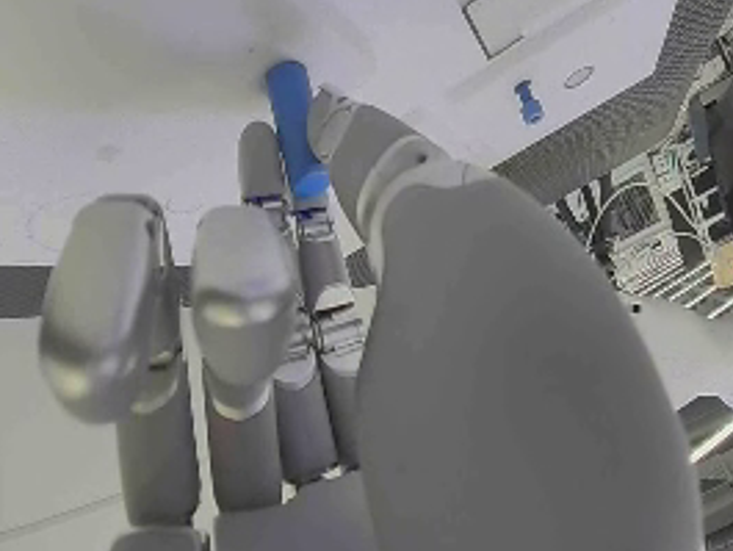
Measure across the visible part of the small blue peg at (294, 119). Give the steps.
Real size: about 4.8 cm
Edges: (282, 61), (312, 199)
Size in the image = sqrt((312 - 282)^2 + (199 - 61)^2) = 141 px
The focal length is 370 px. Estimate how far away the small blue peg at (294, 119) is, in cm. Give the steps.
Depth = focal length * real size / size in the image = 370 * 4.8 / 141 = 12.6 cm
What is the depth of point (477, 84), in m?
0.20
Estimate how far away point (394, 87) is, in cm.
18.0
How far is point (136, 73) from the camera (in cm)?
11.0
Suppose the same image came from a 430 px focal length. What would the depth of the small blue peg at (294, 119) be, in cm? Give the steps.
Depth = focal length * real size / size in the image = 430 * 4.8 / 141 = 14.6 cm
